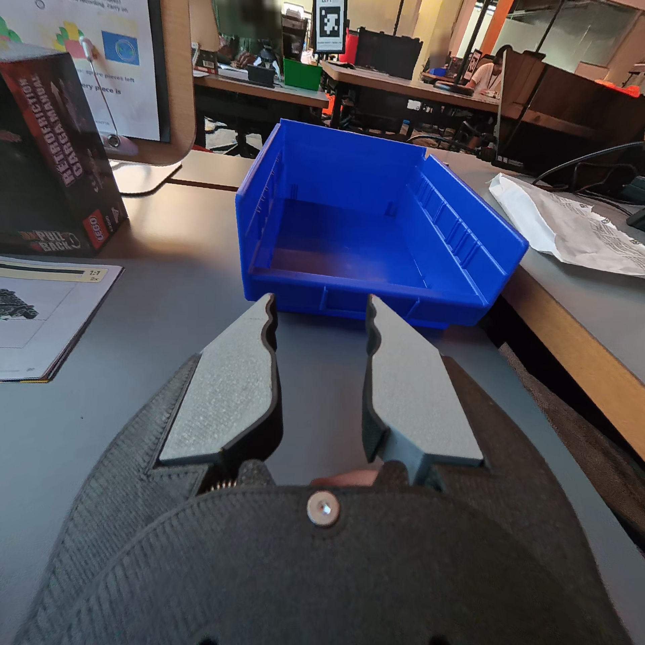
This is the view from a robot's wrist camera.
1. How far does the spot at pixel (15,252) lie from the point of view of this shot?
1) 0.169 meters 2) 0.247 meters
2)
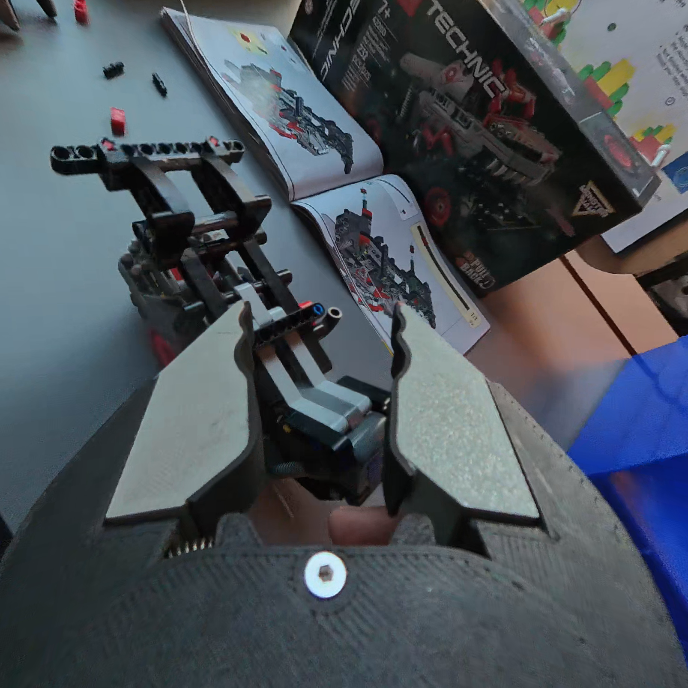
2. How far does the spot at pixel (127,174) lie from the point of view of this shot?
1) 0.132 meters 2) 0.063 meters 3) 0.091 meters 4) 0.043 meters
1)
